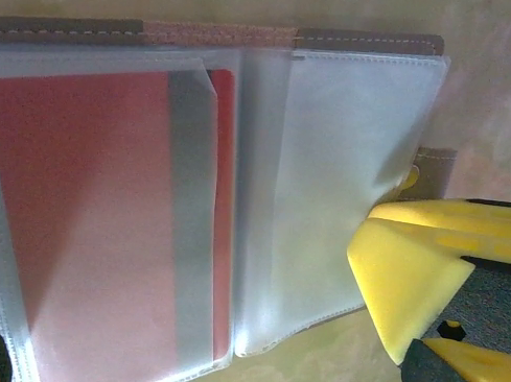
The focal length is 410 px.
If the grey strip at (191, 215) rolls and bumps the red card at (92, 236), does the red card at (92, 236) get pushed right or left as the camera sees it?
Left

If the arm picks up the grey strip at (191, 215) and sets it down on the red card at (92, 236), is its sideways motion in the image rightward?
No

